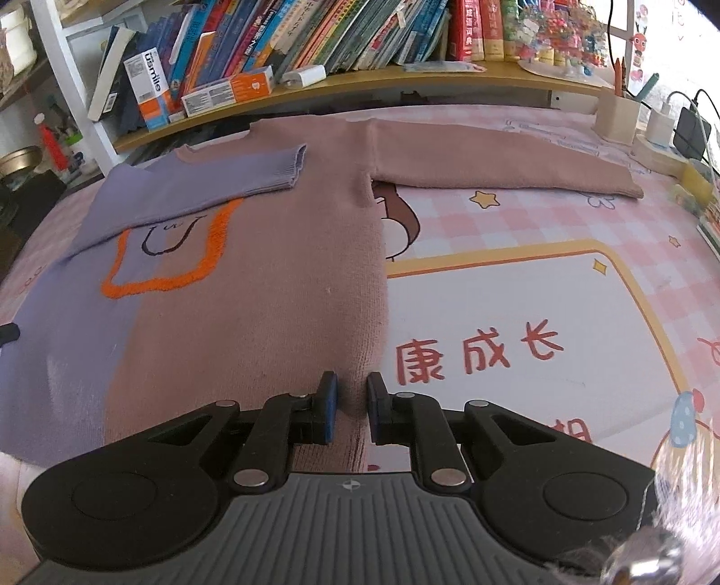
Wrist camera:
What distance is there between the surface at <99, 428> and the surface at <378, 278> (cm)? 20.7 cm
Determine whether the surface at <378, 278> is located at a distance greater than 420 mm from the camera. No
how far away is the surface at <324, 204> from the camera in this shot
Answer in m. 0.268 m
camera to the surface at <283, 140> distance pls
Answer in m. 0.359 m
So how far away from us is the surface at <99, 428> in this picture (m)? 0.159 m
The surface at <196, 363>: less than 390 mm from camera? Yes
